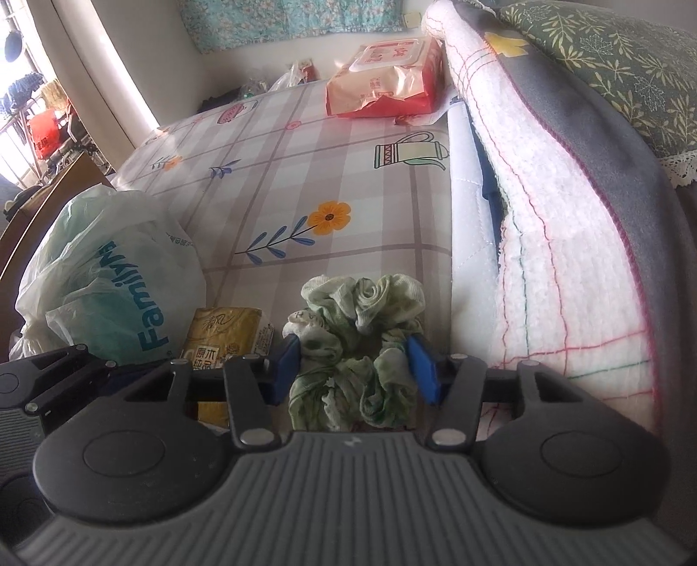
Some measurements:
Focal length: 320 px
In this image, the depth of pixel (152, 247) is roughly 226 mm.
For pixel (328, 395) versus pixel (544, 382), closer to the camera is pixel (544, 382).
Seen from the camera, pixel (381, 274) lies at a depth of 210 mm.
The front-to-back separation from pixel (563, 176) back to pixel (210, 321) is 54 mm.
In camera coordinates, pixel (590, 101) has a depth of 148 mm.
